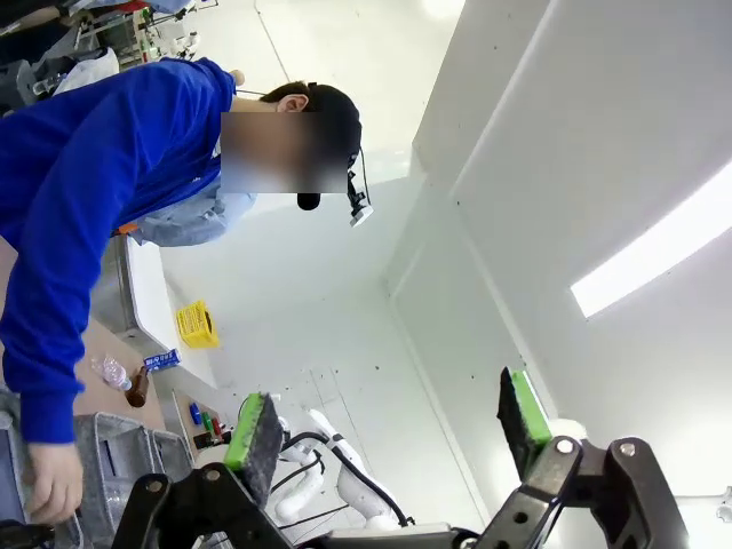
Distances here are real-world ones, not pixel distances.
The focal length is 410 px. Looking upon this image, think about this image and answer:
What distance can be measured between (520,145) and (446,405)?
8.426 feet

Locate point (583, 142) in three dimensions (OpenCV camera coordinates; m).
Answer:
(0.884, -0.572, 1.464)

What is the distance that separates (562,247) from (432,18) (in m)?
2.449

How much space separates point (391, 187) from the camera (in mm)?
2760

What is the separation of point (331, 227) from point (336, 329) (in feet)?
4.516

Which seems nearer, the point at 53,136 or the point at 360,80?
the point at 53,136

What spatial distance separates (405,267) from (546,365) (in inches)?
68.27

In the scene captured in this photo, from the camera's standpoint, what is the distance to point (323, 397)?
12.440 feet

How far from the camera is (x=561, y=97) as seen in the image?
1.481 meters

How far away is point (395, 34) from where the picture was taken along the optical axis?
2.959m

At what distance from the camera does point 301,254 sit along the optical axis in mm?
3244

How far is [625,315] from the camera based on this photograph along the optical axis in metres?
1.516

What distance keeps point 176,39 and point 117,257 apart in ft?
8.920

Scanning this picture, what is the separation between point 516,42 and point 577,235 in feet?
2.999

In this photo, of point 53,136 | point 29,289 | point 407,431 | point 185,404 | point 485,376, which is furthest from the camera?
point 407,431

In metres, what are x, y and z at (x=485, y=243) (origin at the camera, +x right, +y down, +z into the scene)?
(0.694, -0.230, 2.359)

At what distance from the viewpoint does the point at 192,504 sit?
0.280 ft

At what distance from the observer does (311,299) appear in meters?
4.054

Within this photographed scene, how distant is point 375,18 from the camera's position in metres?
2.996

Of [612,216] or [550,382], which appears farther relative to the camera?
[550,382]

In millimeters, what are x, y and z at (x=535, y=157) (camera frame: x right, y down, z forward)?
(784, -582, 1759)

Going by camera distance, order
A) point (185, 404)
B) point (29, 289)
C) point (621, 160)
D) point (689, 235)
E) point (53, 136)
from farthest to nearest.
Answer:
point (185, 404) > point (621, 160) > point (689, 235) > point (53, 136) > point (29, 289)

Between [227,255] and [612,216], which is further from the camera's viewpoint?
[227,255]
